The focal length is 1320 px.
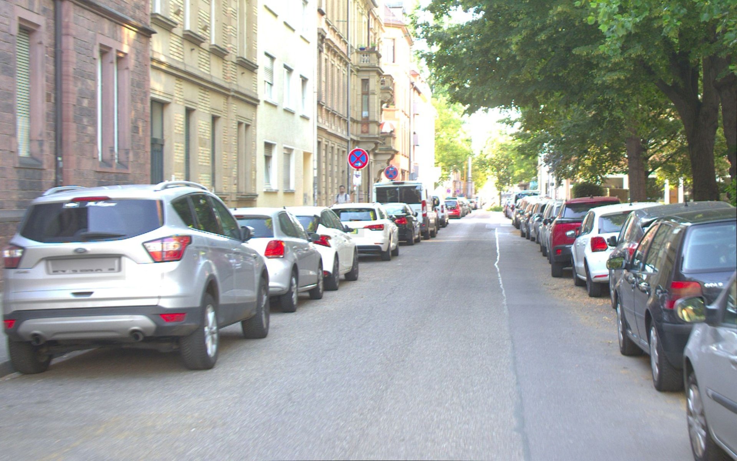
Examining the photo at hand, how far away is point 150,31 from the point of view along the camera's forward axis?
25.1 meters

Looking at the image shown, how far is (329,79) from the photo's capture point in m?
50.0

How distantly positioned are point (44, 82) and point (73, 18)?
4.10 ft

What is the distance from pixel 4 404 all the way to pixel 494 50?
3360 centimetres

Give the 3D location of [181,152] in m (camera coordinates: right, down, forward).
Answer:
(-4.00, -1.57, 28.51)

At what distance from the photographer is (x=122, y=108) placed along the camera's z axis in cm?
2340

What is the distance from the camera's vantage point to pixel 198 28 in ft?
96.7

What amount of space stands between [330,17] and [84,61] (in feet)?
96.8

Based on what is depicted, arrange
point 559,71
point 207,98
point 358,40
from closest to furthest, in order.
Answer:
point 207,98, point 559,71, point 358,40

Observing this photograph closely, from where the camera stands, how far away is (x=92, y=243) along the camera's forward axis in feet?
36.8

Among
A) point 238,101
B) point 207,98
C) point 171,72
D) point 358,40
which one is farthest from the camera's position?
point 358,40

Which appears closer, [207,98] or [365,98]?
[207,98]

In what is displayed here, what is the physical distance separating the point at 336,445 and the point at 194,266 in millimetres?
3322

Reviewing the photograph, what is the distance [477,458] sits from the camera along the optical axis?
8.07m

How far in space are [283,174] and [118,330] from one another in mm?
30591

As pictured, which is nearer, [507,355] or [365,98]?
[507,355]

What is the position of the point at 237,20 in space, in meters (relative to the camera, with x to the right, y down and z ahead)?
(-3.34, -5.30, 34.26)

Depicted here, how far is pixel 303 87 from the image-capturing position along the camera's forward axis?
45134 millimetres

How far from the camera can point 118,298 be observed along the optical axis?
11023 millimetres

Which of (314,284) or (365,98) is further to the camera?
(365,98)

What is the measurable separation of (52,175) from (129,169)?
3.32 m

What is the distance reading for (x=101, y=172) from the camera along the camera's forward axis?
22.1 metres

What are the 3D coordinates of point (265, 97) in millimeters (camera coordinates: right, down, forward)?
(-2823, -3575, 36948)
